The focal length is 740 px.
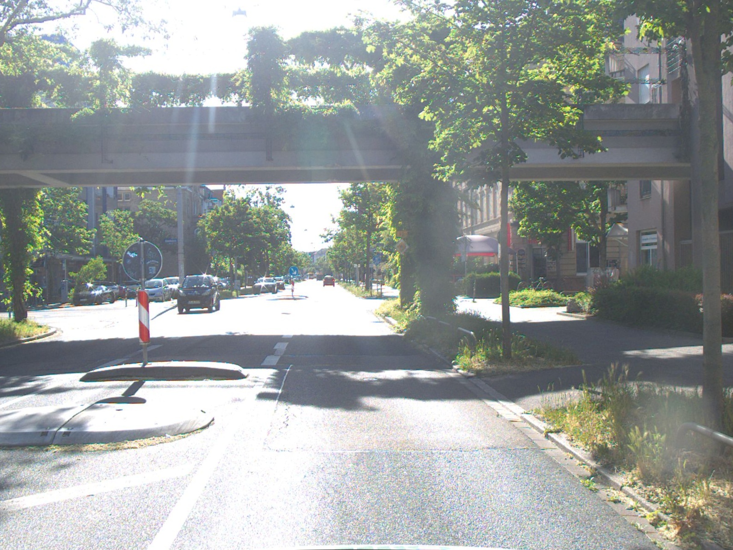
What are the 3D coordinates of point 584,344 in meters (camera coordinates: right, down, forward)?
(4.14, 1.25, 14.12)

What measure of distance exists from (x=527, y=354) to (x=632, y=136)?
1337cm

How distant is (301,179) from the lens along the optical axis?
2597 cm

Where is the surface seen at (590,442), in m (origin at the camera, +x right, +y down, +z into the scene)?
(1.93, 1.37, 6.41)

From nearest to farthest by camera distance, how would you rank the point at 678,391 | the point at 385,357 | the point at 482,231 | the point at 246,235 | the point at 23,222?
the point at 678,391
the point at 385,357
the point at 23,222
the point at 482,231
the point at 246,235

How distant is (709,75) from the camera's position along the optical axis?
596cm

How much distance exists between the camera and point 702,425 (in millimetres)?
5295

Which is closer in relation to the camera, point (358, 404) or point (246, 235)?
point (358, 404)

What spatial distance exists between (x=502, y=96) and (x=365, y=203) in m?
41.0

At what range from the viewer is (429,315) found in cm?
1993

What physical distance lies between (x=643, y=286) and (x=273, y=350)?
10368mm

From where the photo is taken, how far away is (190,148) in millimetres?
22216

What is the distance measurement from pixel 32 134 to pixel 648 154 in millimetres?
18435

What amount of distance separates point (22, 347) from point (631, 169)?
66.4ft

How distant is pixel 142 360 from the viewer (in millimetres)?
13602

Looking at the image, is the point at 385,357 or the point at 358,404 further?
the point at 385,357

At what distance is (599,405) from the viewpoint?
7.25 m

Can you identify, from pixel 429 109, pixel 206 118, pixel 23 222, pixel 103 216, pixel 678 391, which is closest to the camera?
pixel 678 391

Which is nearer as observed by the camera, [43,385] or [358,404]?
[358,404]

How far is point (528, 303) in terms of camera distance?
27.4 m

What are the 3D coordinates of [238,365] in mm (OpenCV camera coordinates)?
(-2033, 1376, 11755)

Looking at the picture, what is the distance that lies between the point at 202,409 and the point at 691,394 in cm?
495

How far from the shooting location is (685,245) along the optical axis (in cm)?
2780
